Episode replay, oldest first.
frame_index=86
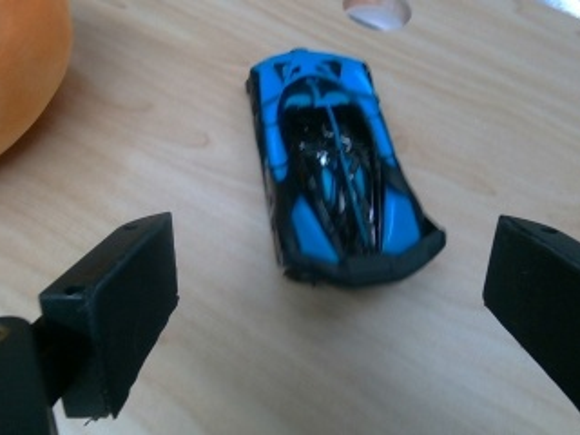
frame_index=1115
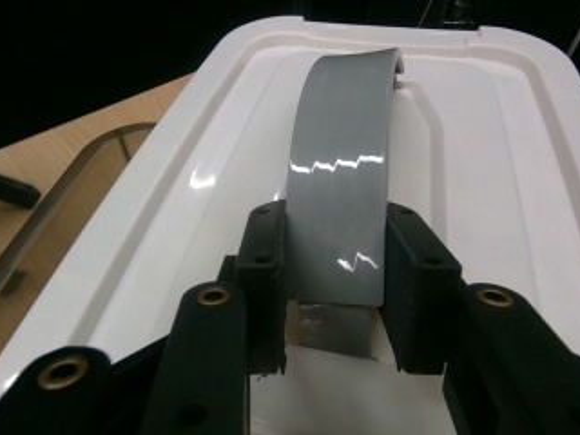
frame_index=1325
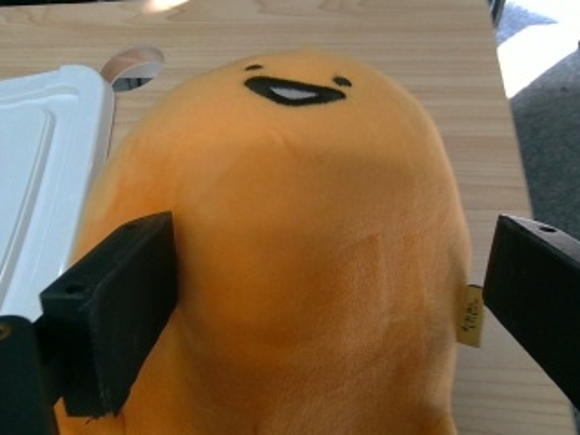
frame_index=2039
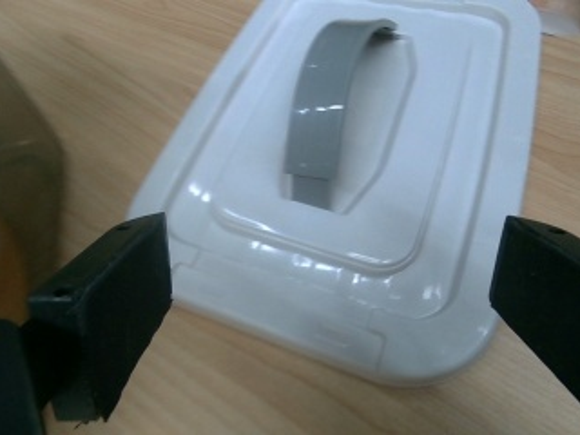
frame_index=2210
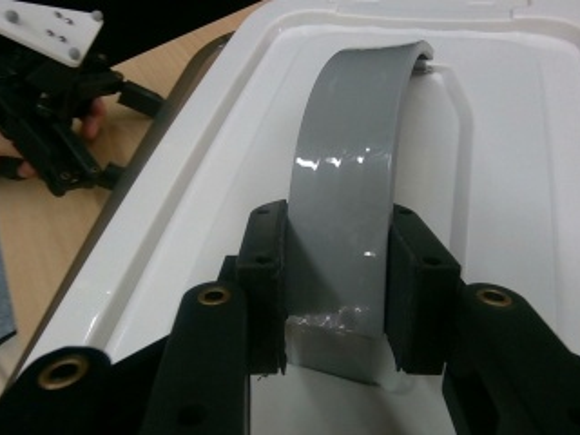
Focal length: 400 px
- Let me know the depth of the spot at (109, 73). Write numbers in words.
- Thirty-four centimetres.
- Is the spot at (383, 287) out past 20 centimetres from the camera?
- No.
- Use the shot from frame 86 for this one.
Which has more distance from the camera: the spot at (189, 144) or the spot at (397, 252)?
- The spot at (189, 144).
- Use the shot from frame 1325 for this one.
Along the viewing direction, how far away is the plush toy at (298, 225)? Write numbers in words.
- Eight centimetres.
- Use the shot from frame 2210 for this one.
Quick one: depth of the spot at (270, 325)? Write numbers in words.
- Eight centimetres.
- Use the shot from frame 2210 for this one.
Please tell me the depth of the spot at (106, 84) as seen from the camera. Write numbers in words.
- Thirty-three centimetres.
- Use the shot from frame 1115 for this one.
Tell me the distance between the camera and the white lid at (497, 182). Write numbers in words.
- Thirteen centimetres.
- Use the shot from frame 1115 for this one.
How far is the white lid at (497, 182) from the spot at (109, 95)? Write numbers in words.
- One hundred twelve centimetres.
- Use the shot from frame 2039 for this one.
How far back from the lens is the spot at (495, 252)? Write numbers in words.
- Sixteen centimetres.
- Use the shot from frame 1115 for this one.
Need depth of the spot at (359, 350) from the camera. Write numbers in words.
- Nine centimetres.
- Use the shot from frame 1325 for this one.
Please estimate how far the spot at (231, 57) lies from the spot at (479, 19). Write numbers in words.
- Seventeen centimetres.
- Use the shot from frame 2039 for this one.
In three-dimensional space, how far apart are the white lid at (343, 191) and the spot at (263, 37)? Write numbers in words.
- Twelve centimetres.
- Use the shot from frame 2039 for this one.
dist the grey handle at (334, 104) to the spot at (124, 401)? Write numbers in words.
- Fifteen centimetres.
